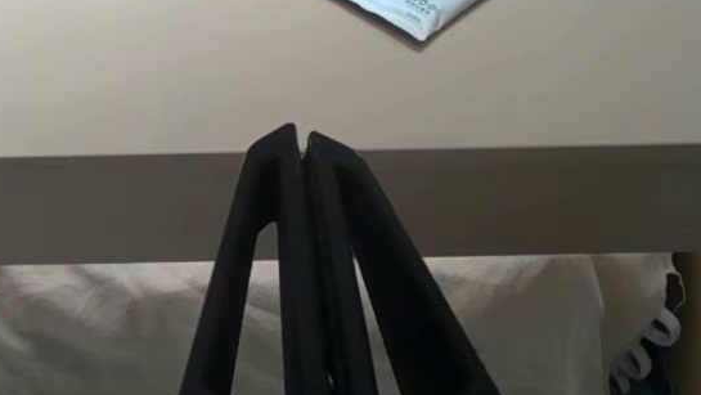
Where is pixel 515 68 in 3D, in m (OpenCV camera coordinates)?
(0.084, -0.068, 0.454)

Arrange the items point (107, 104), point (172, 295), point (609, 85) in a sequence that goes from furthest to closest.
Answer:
point (172, 295), point (609, 85), point (107, 104)

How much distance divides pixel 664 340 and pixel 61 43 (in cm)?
60.9

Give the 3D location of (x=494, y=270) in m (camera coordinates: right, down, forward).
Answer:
(0.118, 0.062, 0.729)

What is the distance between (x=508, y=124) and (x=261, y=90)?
12.4cm

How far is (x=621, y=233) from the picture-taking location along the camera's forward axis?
48.0cm

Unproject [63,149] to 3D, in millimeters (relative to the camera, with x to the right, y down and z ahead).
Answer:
(-140, -23, 391)

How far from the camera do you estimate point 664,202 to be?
46.2 centimetres

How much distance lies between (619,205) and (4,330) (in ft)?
1.736

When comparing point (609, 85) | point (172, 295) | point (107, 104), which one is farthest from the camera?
point (172, 295)

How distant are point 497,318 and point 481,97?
342 millimetres

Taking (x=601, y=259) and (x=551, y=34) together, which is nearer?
(x=551, y=34)

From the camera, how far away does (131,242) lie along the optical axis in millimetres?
443

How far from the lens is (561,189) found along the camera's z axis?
442 mm

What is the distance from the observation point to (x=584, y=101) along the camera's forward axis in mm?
441

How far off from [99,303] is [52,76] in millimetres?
341

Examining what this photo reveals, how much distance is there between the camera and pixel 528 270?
0.723m

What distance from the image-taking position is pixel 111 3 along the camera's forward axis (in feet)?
1.539

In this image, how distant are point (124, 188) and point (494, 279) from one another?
1.320ft

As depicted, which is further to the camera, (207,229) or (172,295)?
(172,295)

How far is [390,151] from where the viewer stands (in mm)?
409

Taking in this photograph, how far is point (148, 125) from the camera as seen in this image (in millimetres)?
406
